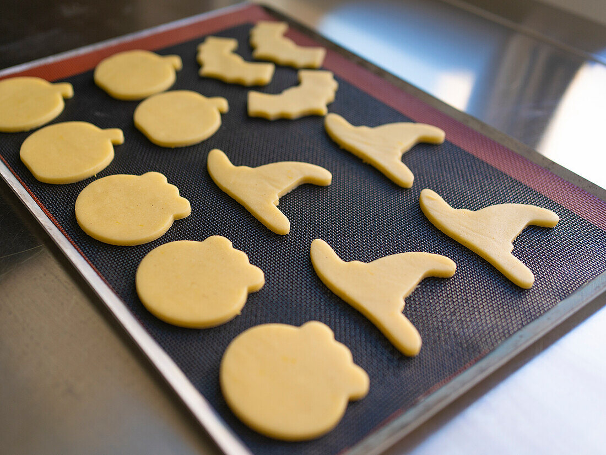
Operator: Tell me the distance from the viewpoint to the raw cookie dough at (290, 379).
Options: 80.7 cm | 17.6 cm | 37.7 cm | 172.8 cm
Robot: 37.7 cm
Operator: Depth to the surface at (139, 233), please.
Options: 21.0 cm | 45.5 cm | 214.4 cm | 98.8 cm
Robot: 45.5 cm
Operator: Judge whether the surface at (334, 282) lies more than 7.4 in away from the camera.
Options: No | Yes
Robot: Yes
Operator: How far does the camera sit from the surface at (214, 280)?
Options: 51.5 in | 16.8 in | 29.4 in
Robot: 16.8 in
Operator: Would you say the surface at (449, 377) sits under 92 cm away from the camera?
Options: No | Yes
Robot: Yes
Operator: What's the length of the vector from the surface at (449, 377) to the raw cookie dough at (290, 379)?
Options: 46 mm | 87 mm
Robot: 87 mm
